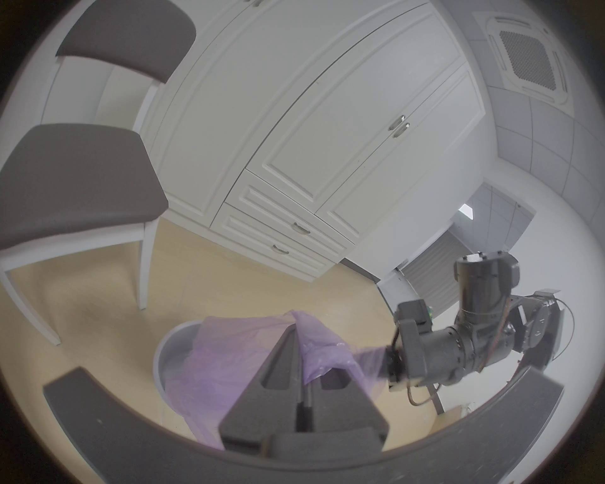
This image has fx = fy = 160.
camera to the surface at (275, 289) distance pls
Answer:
The camera is 36.1 inches from the surface at (275, 289).
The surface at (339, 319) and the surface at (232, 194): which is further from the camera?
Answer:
The surface at (339, 319) is deeper.
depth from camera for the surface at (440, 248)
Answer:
190.0 inches, roughly.
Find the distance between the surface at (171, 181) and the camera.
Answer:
Somewhere near 22.5 inches.
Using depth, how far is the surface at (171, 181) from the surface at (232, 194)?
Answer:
It comes to 11.3 inches.
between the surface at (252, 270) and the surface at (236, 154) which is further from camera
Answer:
The surface at (252, 270) is deeper.
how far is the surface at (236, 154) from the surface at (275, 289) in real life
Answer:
Close to 28.2 inches.
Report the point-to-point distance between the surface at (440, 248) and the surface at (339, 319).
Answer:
Roughly 236.9 inches in a straight line.
